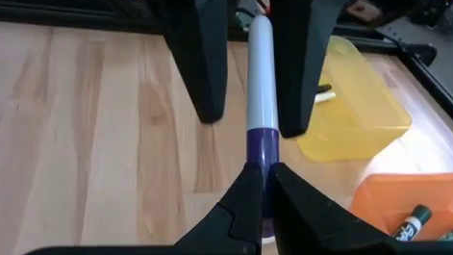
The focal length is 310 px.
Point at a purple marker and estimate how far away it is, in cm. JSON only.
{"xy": [264, 134], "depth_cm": 11.1}
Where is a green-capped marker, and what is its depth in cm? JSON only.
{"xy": [411, 226], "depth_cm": 32.1}
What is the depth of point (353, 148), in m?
0.369
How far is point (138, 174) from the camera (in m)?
0.310
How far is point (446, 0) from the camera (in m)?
3.071
